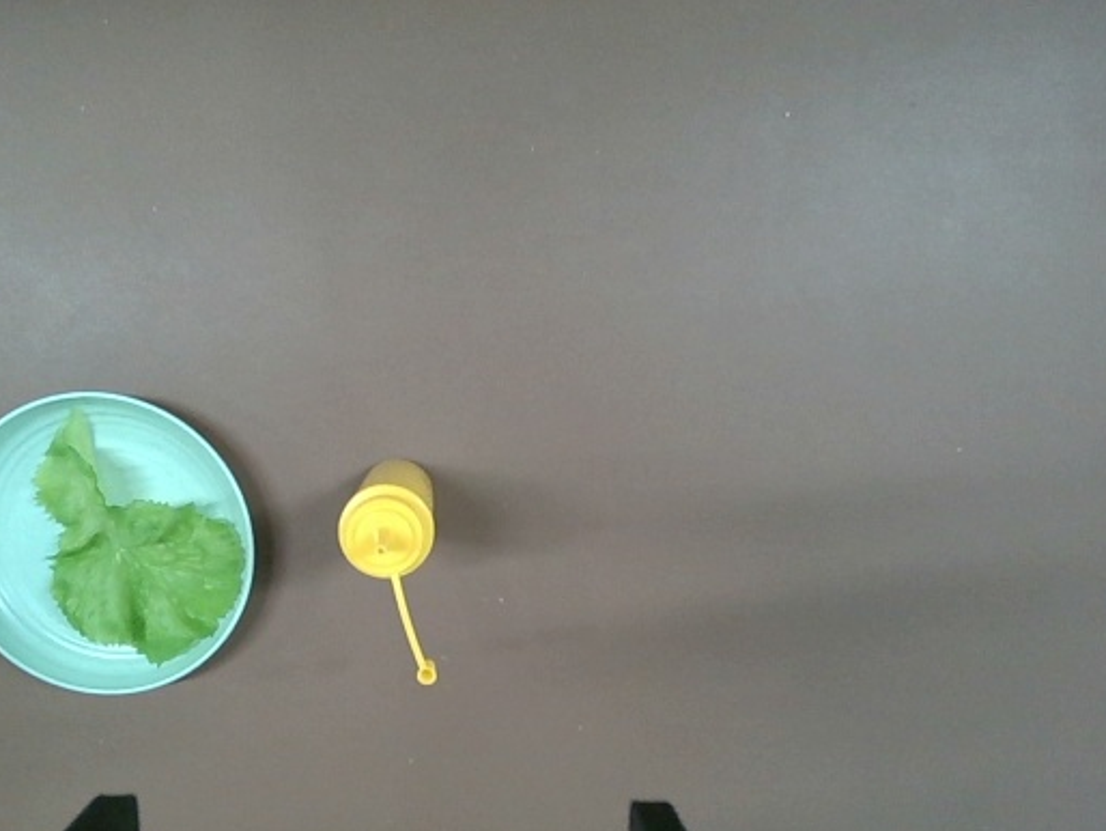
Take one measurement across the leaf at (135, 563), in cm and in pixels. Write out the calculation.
Actual span ≈ 14.4 cm
Opposite edges: (36, 489), (215, 623)
Span in the image = sqrt((215 - 36)^2 + (623 - 489)^2) = 224 px
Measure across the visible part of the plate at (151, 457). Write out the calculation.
Actual span ≈ 19.7 cm
Opposite edges: (98, 392), (98, 692)
Span in the image = 692 - 392 = 300 px
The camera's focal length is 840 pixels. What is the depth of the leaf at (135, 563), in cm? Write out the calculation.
Depth = focal length * actual span / span in the image = 840 * 14.4 / 224 = 54.0 cm
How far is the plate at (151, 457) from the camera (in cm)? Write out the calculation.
Depth = focal length * actual span / span in the image = 840 * 19.7 / 300 = 55.2 cm
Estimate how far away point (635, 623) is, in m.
0.569
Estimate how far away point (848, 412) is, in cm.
54.3
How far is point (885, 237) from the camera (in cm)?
52.2
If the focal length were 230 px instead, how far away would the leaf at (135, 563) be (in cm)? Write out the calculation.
Depth = focal length * actual span / span in the image = 230 * 14.4 / 224 = 14.8 cm
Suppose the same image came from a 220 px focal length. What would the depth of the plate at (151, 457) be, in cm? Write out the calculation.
Depth = focal length * actual span / span in the image = 220 * 19.7 / 300 = 14.4 cm
